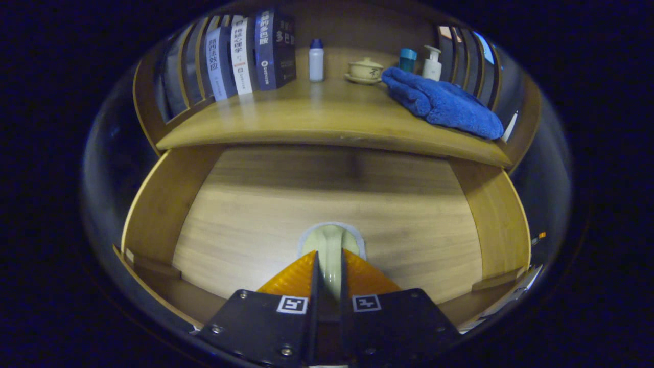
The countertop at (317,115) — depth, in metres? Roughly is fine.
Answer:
~0.15 metres.
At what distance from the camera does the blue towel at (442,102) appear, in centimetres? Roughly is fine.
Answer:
~13 centimetres.
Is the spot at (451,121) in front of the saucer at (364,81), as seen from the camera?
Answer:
Yes.
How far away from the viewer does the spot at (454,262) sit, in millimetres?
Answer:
~168 millimetres.
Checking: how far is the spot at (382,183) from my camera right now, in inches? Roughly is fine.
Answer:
~10 inches.
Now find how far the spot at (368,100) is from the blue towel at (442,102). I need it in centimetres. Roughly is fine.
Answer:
~10 centimetres.
